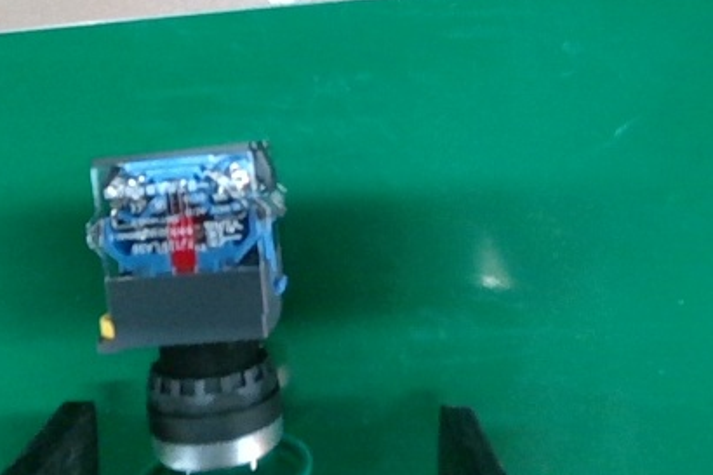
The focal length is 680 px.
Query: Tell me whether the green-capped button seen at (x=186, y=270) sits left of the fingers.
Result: yes
